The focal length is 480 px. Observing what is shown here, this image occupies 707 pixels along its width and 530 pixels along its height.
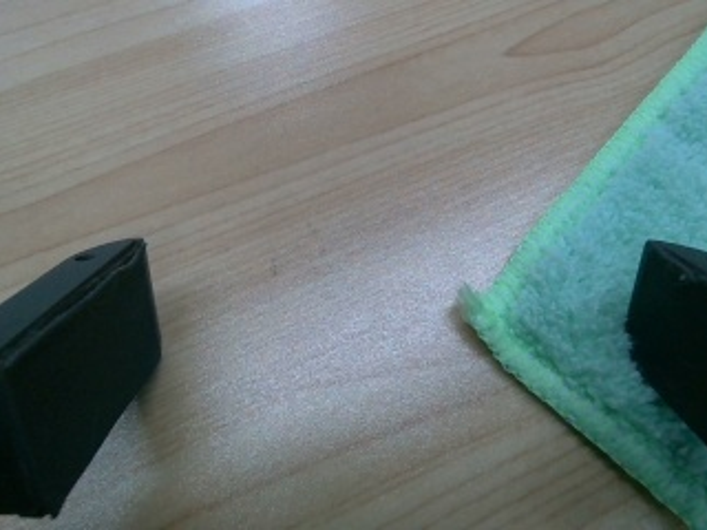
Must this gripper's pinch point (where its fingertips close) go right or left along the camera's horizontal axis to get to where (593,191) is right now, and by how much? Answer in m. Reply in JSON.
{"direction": "right", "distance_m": 0.038}

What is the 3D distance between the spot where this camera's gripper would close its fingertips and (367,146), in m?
0.032

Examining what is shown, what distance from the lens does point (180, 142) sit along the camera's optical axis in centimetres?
11.6

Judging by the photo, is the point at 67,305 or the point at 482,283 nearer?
the point at 67,305

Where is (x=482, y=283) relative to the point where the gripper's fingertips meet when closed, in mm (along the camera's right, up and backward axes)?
(16, -2, 10)

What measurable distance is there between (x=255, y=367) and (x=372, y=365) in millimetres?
23

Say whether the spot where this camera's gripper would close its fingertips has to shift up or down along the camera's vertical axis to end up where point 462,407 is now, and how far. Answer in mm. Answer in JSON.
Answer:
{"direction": "down", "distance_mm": 25}

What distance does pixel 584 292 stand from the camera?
0.289 ft

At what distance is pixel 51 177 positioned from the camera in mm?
112

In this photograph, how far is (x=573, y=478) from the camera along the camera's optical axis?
3.42 inches

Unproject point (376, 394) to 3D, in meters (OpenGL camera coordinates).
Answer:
(0.004, -0.025, -0.093)

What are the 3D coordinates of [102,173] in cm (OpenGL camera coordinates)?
(-5.9, 2.2, -11.3)

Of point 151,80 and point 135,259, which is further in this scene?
point 151,80

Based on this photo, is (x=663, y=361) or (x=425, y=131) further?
(x=425, y=131)

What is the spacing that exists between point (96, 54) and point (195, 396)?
9.6cm

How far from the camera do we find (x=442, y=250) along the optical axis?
0.105 metres

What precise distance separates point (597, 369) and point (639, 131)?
6.4 cm

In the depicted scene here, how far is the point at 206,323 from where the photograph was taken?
0.098 m

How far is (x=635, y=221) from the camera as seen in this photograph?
9.5 cm

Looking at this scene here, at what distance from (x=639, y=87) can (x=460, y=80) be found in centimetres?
4.7

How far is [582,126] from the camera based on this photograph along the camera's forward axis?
0.389 feet

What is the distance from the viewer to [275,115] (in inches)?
4.71

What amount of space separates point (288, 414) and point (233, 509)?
0.019m

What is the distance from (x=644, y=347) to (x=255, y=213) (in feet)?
0.268

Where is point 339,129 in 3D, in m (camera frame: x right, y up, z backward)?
(-0.004, 0.033, -0.118)

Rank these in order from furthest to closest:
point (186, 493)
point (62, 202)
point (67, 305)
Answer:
point (62, 202)
point (186, 493)
point (67, 305)

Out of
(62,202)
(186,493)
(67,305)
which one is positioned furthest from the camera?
(62,202)
